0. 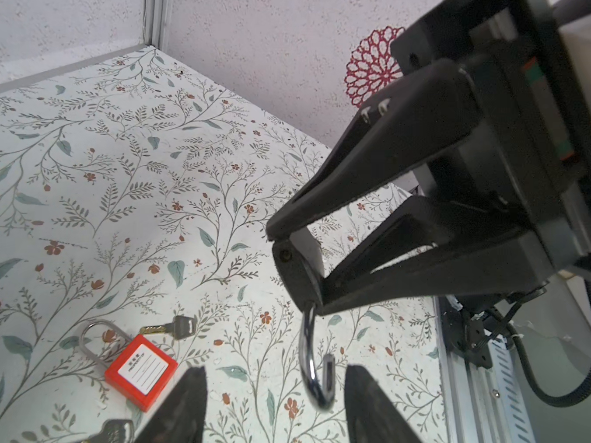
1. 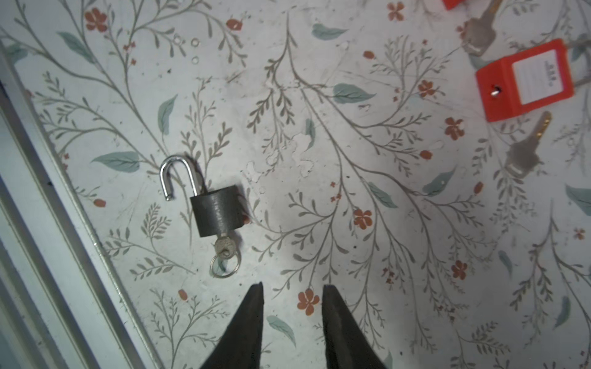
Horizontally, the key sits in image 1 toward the right.
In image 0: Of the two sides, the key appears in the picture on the left.
